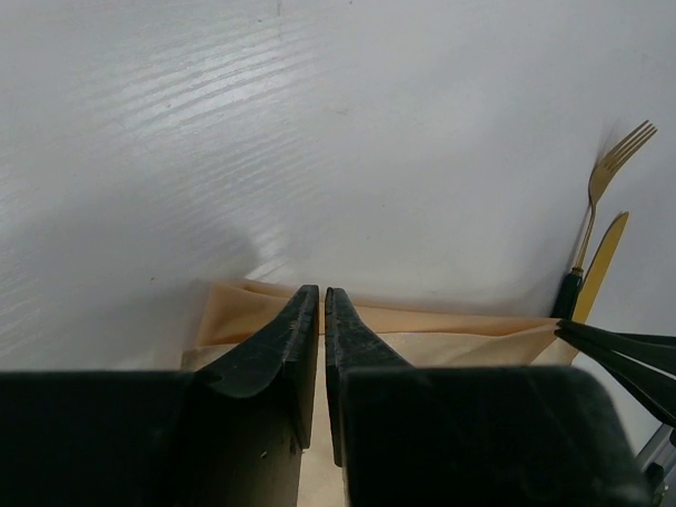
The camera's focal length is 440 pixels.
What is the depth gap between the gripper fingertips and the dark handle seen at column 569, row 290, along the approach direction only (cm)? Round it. 8 cm
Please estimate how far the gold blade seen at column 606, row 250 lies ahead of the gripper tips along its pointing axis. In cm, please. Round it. 12 cm
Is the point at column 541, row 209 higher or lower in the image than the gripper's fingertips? Higher
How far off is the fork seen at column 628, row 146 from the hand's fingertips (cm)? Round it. 26 cm
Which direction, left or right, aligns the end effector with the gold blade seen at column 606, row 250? Right
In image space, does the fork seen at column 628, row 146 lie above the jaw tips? Yes
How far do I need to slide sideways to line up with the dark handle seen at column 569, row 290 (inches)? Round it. Right: 6 in
